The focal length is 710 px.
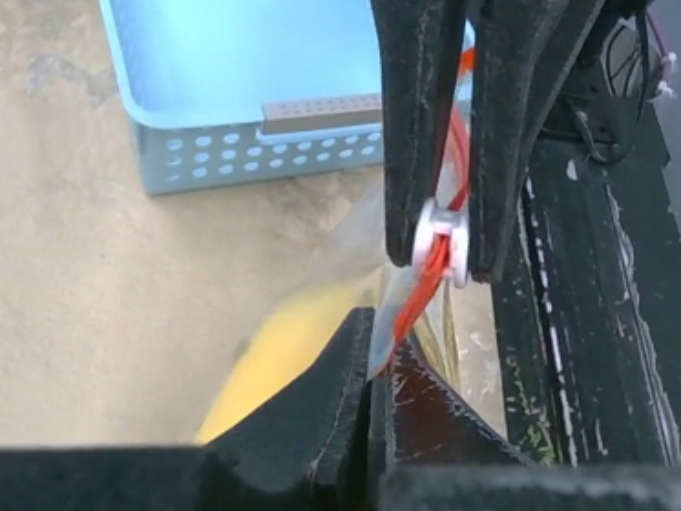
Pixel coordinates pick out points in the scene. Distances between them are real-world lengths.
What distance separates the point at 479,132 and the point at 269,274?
30.9 centimetres

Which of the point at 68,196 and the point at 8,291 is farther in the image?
the point at 68,196

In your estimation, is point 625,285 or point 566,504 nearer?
point 566,504

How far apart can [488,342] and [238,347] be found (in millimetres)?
144

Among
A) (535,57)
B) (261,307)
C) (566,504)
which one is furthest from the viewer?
(261,307)

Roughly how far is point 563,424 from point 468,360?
0.07 m

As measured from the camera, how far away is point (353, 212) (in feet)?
1.43

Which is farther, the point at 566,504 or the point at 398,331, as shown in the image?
the point at 398,331

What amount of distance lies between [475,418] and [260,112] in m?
0.29

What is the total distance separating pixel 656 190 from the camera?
19.51 inches

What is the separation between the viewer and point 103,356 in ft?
1.22

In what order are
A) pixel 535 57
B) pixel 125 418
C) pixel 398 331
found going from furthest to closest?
1. pixel 125 418
2. pixel 398 331
3. pixel 535 57

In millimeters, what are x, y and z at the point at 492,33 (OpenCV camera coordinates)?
(22, -33, 101)

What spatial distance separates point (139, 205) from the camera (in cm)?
41.6

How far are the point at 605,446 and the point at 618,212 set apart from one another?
0.17 m

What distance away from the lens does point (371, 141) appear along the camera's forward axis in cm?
43.1

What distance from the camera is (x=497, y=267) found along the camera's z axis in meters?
0.12

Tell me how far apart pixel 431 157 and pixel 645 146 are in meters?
0.46

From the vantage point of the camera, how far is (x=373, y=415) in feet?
0.30

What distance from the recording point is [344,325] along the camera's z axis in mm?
134

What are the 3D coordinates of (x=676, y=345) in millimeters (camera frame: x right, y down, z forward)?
(213, 58, 435)

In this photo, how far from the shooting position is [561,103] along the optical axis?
0.52m

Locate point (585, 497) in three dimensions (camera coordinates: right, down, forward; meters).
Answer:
(0.011, 0.011, 0.032)
